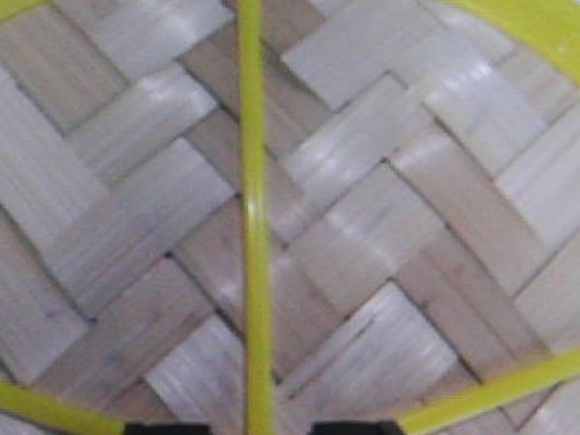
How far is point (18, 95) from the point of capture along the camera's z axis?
157mm

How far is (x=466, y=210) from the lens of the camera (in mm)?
163

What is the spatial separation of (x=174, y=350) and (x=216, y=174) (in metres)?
0.035

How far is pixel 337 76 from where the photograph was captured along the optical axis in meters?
0.168

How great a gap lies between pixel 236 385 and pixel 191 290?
0.019 metres

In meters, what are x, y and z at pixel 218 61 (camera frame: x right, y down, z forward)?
(-0.015, -0.031, 0.164)

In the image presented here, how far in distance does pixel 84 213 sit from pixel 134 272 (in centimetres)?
1.5

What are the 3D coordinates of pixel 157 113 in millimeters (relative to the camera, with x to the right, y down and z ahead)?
(-26, -20, 157)

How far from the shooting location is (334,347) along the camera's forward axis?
147mm

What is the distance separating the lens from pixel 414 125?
168 millimetres

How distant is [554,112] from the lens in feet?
0.579

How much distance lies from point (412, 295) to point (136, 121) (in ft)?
0.206

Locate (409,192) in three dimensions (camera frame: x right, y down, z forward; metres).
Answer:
(0.024, -0.005, 0.162)

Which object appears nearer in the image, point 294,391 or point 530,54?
point 294,391

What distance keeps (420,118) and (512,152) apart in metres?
0.020

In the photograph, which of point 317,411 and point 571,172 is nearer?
point 317,411

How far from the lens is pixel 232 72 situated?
0.164 m

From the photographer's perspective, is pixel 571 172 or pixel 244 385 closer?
pixel 244 385

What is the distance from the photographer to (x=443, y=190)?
164 millimetres

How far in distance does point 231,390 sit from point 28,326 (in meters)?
0.038

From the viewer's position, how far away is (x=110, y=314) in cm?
14.3
